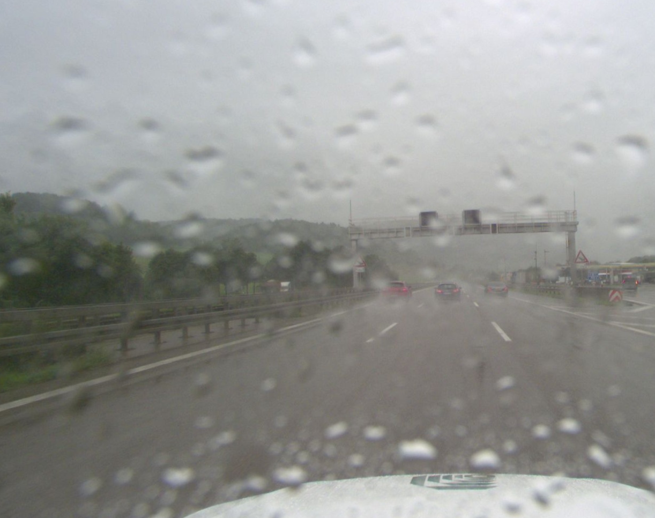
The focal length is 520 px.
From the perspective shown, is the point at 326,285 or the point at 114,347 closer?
the point at 114,347

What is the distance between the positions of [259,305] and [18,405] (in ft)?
43.3

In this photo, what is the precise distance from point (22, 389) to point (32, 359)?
4.72ft

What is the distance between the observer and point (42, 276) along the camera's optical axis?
5873 centimetres

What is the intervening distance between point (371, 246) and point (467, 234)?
8.72 m

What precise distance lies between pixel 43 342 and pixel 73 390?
6.94 feet

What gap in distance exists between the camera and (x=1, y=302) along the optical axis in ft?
170

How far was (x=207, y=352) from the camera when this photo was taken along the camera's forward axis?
12775mm

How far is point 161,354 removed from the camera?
13002mm

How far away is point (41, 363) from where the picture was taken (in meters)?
10.6

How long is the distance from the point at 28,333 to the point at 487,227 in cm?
3784

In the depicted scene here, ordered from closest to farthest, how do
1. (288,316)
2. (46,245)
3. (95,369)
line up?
1. (95,369)
2. (288,316)
3. (46,245)

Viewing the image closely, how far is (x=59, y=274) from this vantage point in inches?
2520

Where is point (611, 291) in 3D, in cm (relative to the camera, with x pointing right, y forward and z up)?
(1691, 2780, -188)

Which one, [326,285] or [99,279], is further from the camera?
[99,279]

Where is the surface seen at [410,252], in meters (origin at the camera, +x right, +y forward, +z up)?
(7.60, 44.43, 0.58)

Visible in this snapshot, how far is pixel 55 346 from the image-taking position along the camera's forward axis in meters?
10.8

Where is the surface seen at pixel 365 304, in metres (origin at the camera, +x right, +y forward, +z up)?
(3.53, 41.62, -3.63)

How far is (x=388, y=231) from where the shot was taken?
4517cm

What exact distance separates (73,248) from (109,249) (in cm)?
812

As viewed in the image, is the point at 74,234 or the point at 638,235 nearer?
the point at 638,235

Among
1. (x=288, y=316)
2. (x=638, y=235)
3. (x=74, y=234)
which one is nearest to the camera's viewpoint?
(x=288, y=316)

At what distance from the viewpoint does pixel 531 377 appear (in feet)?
24.6
